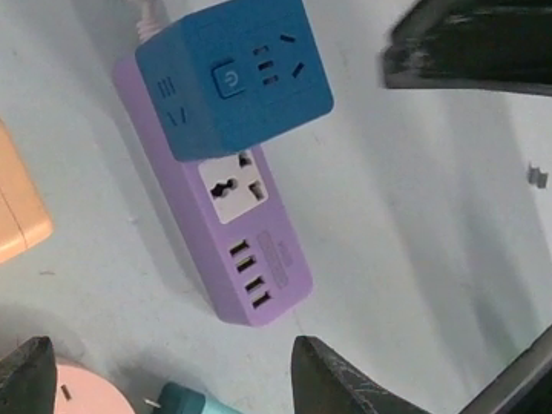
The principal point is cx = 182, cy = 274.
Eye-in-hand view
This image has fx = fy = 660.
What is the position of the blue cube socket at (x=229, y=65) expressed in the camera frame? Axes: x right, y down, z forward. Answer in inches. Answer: [0.7, -3.4, 10.6]
